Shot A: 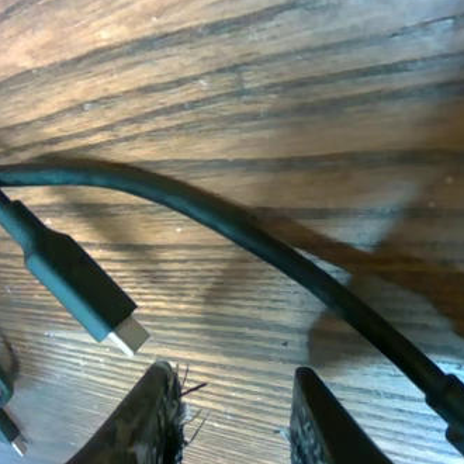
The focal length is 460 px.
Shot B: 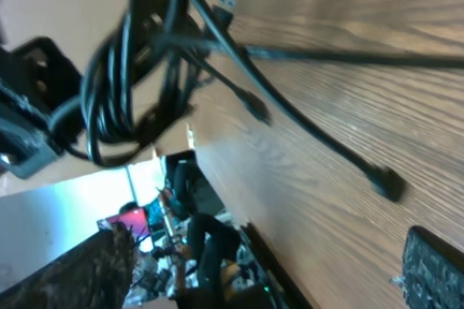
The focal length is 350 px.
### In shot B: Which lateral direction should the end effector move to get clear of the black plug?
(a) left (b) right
a

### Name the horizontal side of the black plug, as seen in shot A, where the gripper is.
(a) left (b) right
b

